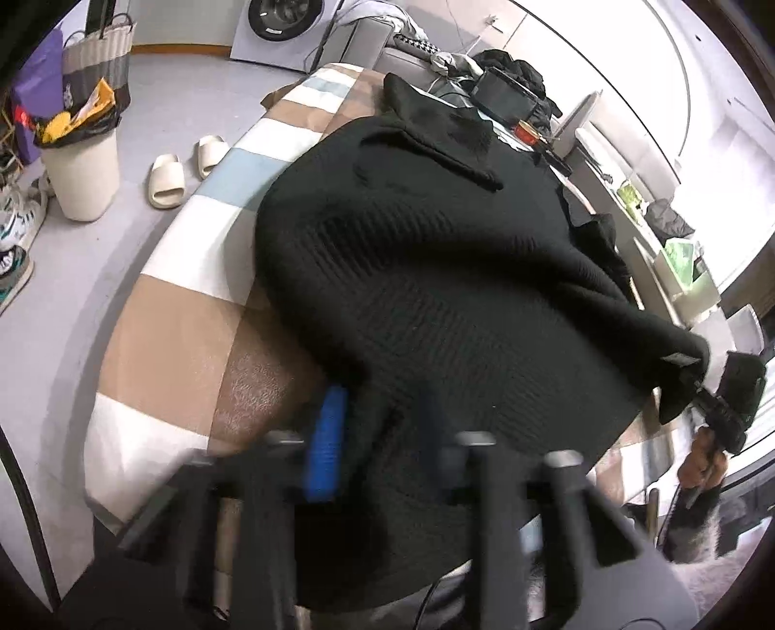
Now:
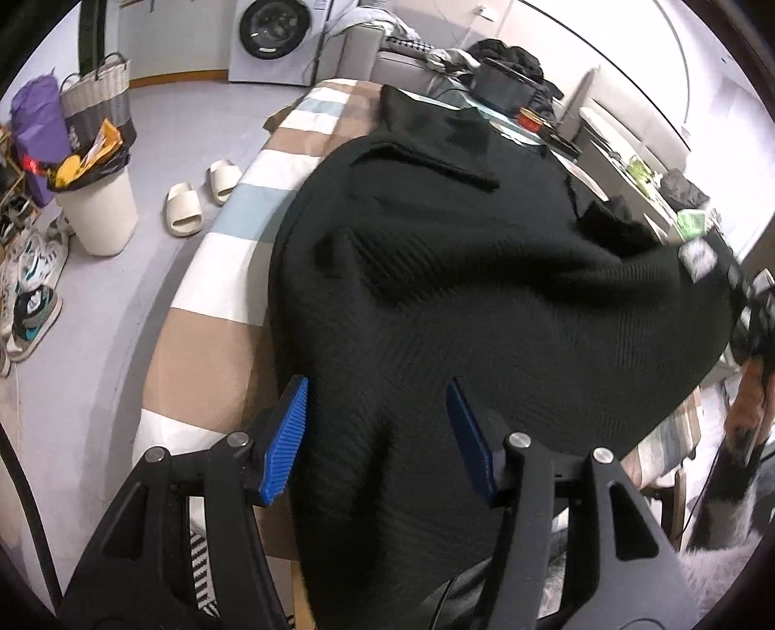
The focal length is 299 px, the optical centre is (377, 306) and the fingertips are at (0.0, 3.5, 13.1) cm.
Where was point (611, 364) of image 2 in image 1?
[598, 370]
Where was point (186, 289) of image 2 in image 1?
[160, 255]
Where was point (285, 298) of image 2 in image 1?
[277, 266]
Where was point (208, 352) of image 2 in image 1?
[180, 329]
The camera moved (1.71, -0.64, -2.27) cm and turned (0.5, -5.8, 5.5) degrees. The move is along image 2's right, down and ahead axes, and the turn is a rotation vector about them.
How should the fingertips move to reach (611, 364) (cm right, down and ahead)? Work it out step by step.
In image 1: (598, 370)
Lens distortion: too large to triangulate
Estimated depth ≈ 20.1 cm
Right of the camera ≈ 20.8 cm
Down from the camera ≈ 5.2 cm
Offset = (right, down, depth) − fingertips = (20.8, 5.2, 20.1) − (0.0, 3.5, 13.1) = (20.8, 1.7, 7.0) cm
Would closing now pinch that exact spot? no
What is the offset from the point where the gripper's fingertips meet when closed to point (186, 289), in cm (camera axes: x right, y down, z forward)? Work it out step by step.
In image 1: (160, 255)
Lens distortion: too large to triangulate
Estimated depth ≈ 18.3 cm
Right of the camera ≈ -13.7 cm
Down from the camera ≈ -1.2 cm
Offset = (right, down, depth) − fingertips = (-13.7, -1.2, 18.3) − (0.0, 3.5, 13.1) = (-13.7, -4.7, 5.2) cm
Would closing now pinch that exact spot? no
